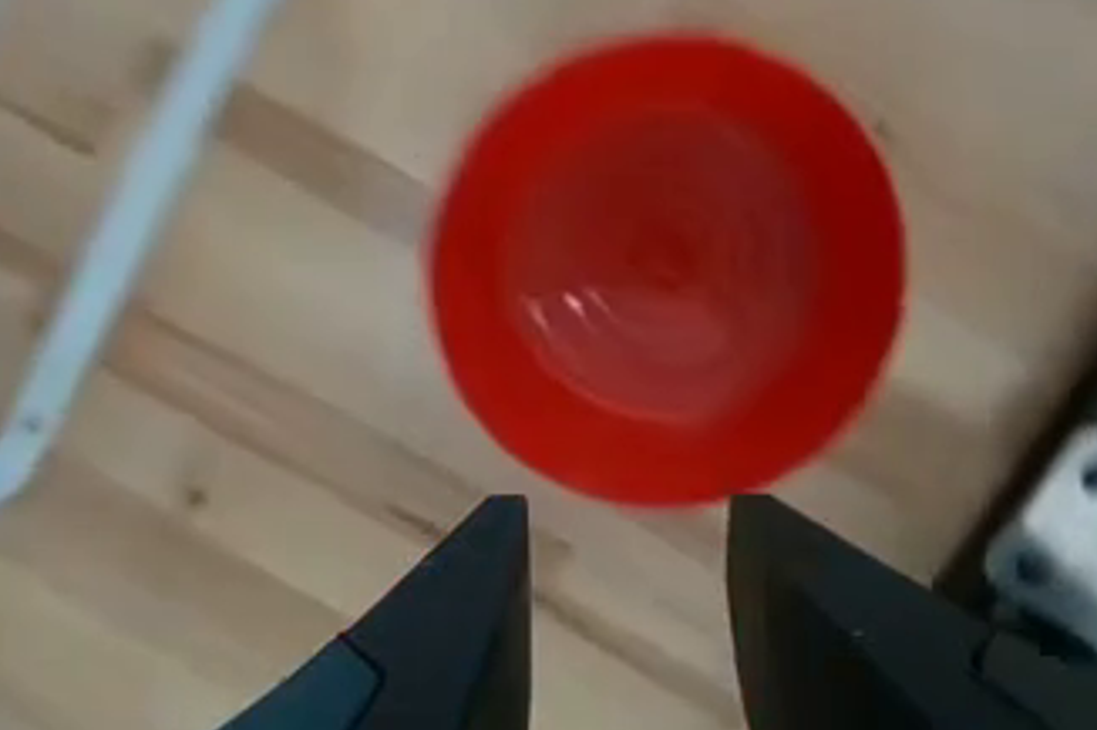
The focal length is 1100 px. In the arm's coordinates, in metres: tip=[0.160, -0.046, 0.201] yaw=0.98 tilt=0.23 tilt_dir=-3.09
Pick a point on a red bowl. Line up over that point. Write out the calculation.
Red bowl: at (664, 267)
Where the gripper would land: (691, 305)
Offset right in the image ≈ -0.007 m
Offset up in the image ≈ 0.011 m
Image right, in the arm's axes = (cos(yaw), sin(yaw)) = (cos(0.98), sin(0.98)) = (0.557, 0.830)
Image up, in the arm's axes = (-sin(yaw), cos(yaw)) = (-0.830, 0.557)
Move = offset right × image right + offset up × image up = -0.007 × (0.557, 0.830) + 0.011 × (-0.830, 0.557) = (-0.013, 0.000) m
New position = tip + move = (0.160, -0.046) + (-0.013, 0.000) = (0.147, -0.046) m
Length of the move = √((-0.013)² + 0.000²) = 0.013 m
Already lined up (within 0.02 m)? 0.013 < 0.02, so yes
